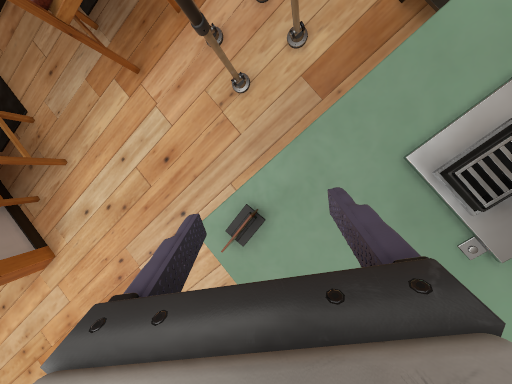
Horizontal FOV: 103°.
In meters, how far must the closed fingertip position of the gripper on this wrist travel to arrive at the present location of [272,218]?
0.17

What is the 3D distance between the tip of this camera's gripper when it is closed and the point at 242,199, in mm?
177

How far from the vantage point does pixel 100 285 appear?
1.44 metres

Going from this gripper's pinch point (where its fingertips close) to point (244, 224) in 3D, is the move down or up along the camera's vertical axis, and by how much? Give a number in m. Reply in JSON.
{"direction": "down", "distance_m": 0.029}

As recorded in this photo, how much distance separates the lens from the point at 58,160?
133.8 centimetres

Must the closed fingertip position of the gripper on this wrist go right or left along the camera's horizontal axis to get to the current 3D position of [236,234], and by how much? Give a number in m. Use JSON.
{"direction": "left", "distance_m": 0.033}

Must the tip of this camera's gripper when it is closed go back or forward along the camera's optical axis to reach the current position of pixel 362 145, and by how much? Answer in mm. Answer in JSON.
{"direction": "forward", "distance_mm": 126}

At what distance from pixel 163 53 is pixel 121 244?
1.21 m

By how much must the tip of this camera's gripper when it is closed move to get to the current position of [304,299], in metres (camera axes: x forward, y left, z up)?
(-0.097, -0.007, -0.013)

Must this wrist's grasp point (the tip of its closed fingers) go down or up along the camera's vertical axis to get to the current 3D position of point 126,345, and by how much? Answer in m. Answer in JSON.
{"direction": "down", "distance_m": 0.025}

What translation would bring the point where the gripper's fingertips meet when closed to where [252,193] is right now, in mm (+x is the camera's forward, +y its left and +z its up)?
(170, 11, 13)

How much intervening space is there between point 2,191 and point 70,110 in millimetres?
887

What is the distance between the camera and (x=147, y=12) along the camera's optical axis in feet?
3.72

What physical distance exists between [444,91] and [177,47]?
1283 mm

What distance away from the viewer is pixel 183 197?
1.21 metres

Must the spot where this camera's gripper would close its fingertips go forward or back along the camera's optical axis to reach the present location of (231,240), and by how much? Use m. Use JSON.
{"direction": "forward", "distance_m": 0.134}

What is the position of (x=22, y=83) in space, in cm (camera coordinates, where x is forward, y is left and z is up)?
(140.1, 161.6, 75.1)

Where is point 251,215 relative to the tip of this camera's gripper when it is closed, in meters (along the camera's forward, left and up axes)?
(0.124, 0.012, -0.016)

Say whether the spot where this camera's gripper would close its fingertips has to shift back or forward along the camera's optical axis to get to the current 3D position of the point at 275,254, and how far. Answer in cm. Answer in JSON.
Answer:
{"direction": "forward", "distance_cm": 17.2}

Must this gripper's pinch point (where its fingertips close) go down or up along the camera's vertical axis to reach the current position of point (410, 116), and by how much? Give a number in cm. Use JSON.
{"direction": "up", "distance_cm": 11.3}
